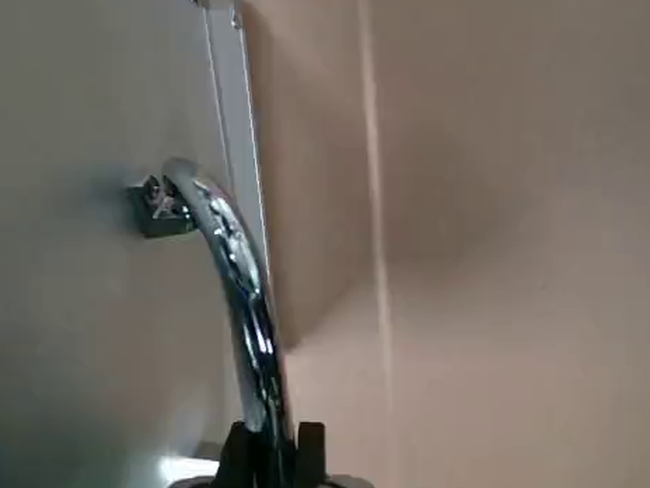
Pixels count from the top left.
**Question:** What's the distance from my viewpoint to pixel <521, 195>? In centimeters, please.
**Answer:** 30.7 cm

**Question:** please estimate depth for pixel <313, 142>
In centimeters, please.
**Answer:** 33.3 cm

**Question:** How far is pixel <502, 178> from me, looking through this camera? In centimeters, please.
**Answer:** 30.8 cm

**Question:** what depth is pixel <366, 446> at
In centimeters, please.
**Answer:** 40.1 cm

